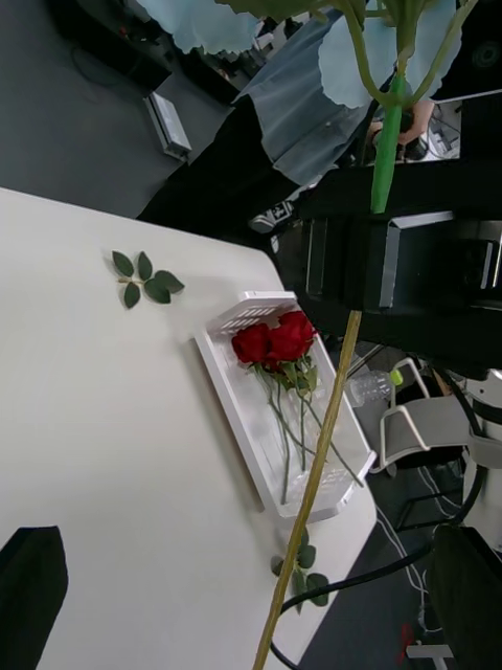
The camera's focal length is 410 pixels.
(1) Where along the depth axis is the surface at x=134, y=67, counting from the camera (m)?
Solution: 2.333 m
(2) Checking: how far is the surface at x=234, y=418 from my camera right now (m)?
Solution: 0.639 m
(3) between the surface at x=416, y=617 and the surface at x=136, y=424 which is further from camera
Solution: the surface at x=416, y=617
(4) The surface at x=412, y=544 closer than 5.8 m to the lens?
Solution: yes
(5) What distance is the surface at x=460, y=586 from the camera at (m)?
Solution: 0.083 m
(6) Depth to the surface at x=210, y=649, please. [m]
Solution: 0.473 m
